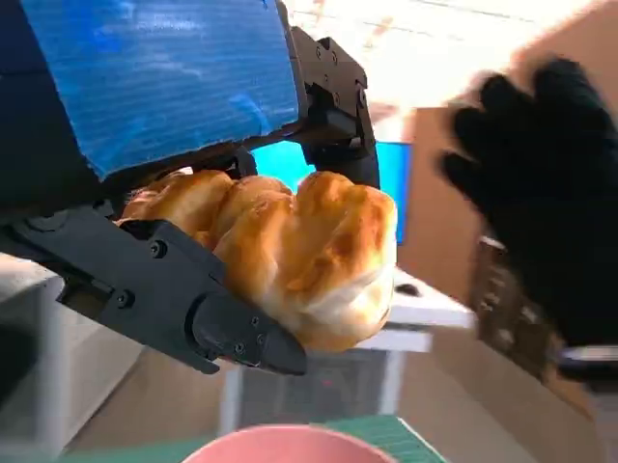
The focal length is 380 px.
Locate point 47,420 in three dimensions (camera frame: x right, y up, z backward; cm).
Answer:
(-89.5, -64.1, -129.0)

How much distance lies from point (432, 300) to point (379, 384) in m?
0.33

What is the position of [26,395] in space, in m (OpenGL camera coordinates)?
(-0.934, -0.539, -1.246)

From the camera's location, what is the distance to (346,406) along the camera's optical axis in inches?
48.35

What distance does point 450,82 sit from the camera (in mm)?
3930

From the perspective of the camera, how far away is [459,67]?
3873mm

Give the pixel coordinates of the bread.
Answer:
(291, 256)

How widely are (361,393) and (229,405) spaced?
42.7 centimetres

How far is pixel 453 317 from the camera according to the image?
1108mm

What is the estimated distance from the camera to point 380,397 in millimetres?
1231

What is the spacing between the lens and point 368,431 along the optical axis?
0.52 metres

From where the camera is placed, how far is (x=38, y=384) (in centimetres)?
125.5

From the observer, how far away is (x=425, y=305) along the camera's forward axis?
112.2 centimetres

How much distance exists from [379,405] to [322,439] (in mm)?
979
